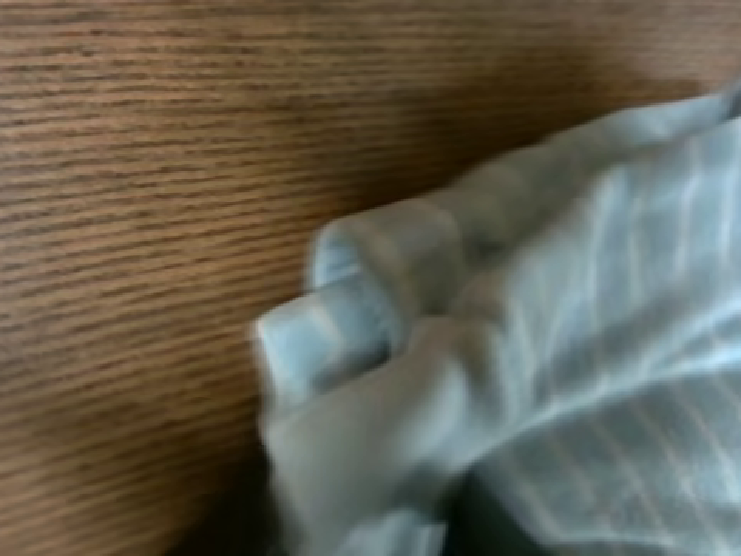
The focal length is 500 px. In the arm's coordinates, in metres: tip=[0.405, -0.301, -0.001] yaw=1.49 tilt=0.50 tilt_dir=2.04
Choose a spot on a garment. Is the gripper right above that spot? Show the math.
Garment: at (559, 331)
Spot straight below the gripper: (359, 456)
Offset right in the picture ~ 0.048 m
Offset up in the picture ~ 0.020 m
Picture right, in the arm's axes = (cos(yaw), sin(yaw)) = (cos(1.49), sin(1.49)) = (0.081, 0.997)
Picture up, in the arm's axes = (-sin(yaw), cos(yaw)) = (-0.997, 0.081)
Move = offset right * picture right + offset up * picture up = 0.048 * (0.081, 0.997) + 0.020 * (-0.997, 0.081) = (-0.016, 0.049) m
Goal = tip + move = (0.405, -0.301) + (-0.016, 0.049) = (0.389, -0.252) m
Length of the move = sqrt((-0.016)**2 + 0.049**2) = 0.052 m
Lined up (within 0.02 m)? 0.052 >= 0.02, so no
